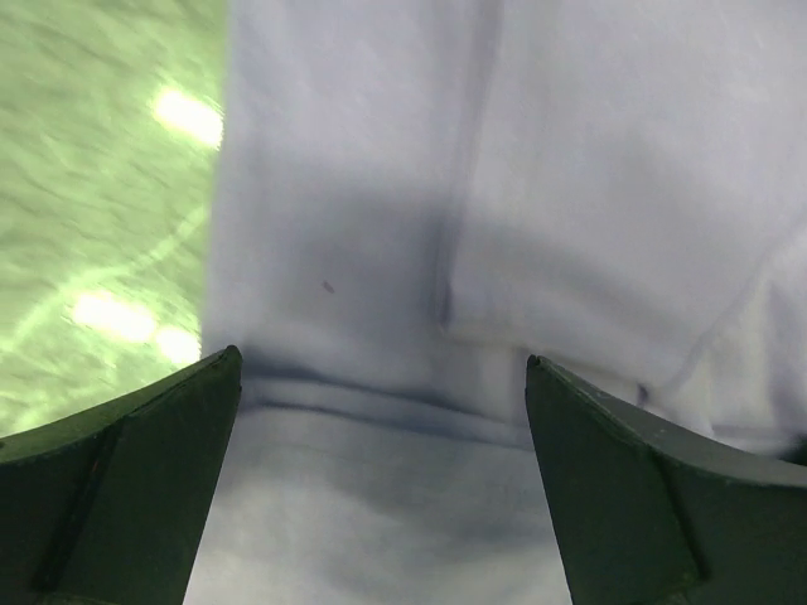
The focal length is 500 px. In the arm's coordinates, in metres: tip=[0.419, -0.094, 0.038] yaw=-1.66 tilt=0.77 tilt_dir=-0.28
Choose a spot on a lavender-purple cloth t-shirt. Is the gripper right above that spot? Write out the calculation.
Lavender-purple cloth t-shirt: pixel (380, 252)
Spot straight below the gripper: (373, 347)
Offset right in the image ~ 0.003 m
Offset up in the image ~ 0.033 m
Image right, in the arm's axes = (cos(yaw), sin(yaw)) = (cos(-1.66), sin(-1.66)) = (-0.089, -0.996)
Image up, in the arm's axes = (-sin(yaw), cos(yaw)) = (0.996, -0.089)
Move = offset right * image right + offset up * image up = 0.003 * (-0.089, -0.996) + 0.033 * (0.996, -0.089) = (0.033, -0.006) m
New position = tip + move = (0.419, -0.094) + (0.033, -0.006) = (0.452, -0.100) m
Distance to move = sqrt(0.033**2 + (-0.006)**2) = 0.034 m
Lined up (within 0.02 m)? 0.034 >= 0.02, so no
